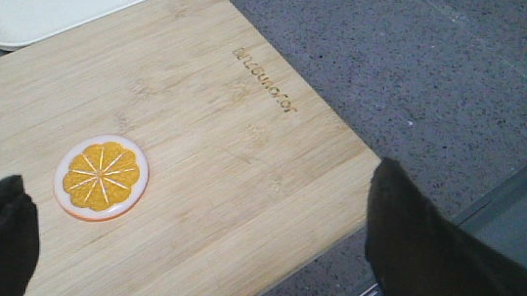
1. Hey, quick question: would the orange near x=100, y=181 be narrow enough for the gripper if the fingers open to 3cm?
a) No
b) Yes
a
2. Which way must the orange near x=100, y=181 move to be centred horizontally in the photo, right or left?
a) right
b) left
a
